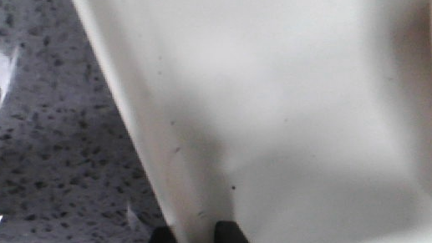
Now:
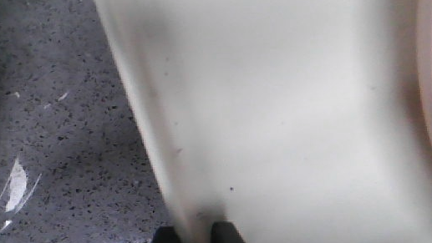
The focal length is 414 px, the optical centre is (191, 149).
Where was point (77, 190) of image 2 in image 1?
[36, 187]
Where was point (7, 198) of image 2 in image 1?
out of view
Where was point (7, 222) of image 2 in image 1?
out of view
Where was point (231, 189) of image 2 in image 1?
moved
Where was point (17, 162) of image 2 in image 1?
out of view
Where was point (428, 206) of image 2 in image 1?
out of view
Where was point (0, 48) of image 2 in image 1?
out of view
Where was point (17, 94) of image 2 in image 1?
out of view
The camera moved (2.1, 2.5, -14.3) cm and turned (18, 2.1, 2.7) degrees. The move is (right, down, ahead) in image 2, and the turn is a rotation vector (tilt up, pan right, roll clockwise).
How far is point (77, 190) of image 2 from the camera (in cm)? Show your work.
Same point in image 1: (36, 187)
Lens distortion: small
Corrected for the turn = (36, 187) rotated by (-18, -2.1, -2.7) degrees = (9, 337)
Parallax in y = 337 - 190 = 147 px
Pixels from centre = 337 - 149 = 188 px
Depth = (focal length * move down - pixels from centre * move ahead) / parallax = (414 * 2.5 - 188 * (-14.3)) / 147 = (1035 - (-2688.4)) / 147 = 3723.4 / 147 = 25.3 cm
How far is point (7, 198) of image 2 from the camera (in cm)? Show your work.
Same point in image 1: out of view, so can't triangulate
Estimated depth: about 25.2 cm
